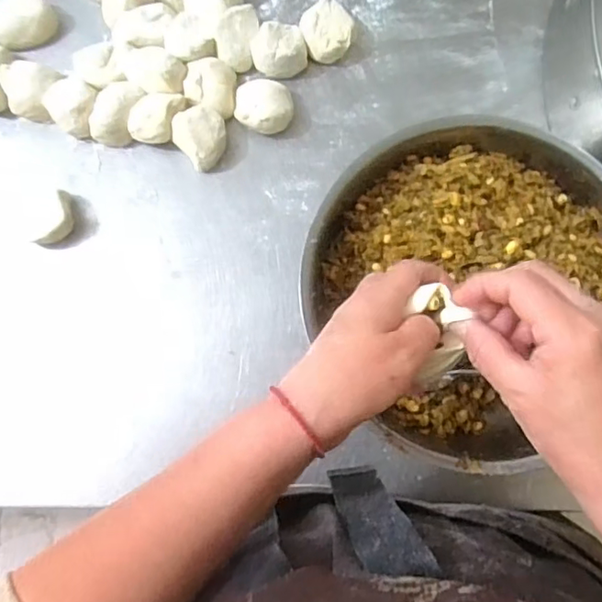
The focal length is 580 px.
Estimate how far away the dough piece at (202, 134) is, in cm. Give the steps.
Edge pixels: (200, 104), (201, 172)
Physical size ≈ 6.0 cm
Apparent size = √((201 − 200)² + (172 − 104)²) = 68 px
Depth = focal length × physical size / apparent size = 580 × 6.0 / 68 = 51.2 cm
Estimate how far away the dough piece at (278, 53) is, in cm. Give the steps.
Edge pixels: (278, 21), (278, 79)
Physical size ≈ 5.1 cm
Apparent size = 79 − 21 = 58 px
Depth = focal length × physical size / apparent size = 580 × 5.1 / 58 = 51.0 cm
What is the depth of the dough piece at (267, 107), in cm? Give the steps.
Edge pixels: (234, 109), (294, 109)
Physical size ≈ 5.2 cm
Apparent size = 294 − 234 = 60 px
Depth = focal length × physical size / apparent size = 580 × 5.2 / 60 = 50.3 cm
